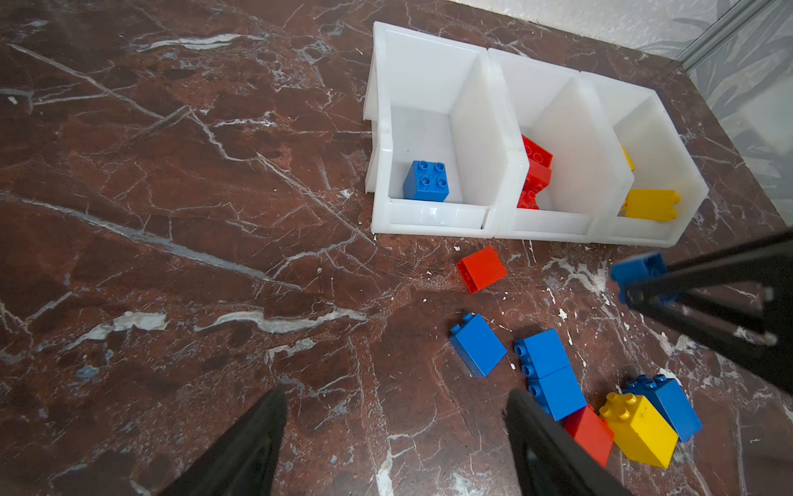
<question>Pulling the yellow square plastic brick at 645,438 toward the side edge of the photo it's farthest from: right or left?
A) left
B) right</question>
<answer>A</answer>
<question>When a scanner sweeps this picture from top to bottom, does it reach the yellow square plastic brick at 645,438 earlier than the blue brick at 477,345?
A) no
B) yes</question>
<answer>A</answer>
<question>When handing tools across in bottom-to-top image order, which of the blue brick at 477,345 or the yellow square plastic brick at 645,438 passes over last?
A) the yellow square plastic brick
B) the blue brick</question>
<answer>B</answer>
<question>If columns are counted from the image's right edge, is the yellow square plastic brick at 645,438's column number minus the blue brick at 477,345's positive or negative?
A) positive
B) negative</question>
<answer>B</answer>
